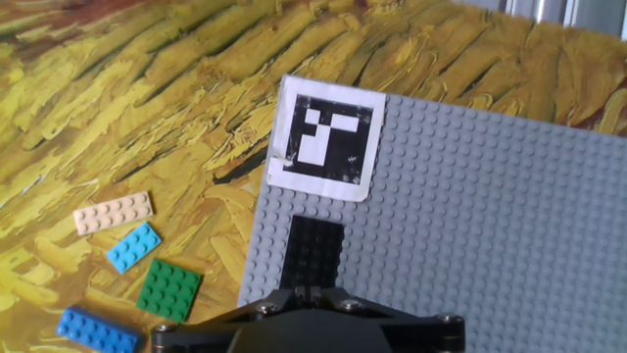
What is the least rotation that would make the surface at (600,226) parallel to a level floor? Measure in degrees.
1

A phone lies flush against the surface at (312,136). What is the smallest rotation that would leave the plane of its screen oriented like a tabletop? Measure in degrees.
1

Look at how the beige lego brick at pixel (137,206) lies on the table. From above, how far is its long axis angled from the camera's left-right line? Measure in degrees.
16

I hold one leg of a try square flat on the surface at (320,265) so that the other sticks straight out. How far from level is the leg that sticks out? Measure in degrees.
89

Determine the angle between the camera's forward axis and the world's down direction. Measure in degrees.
2

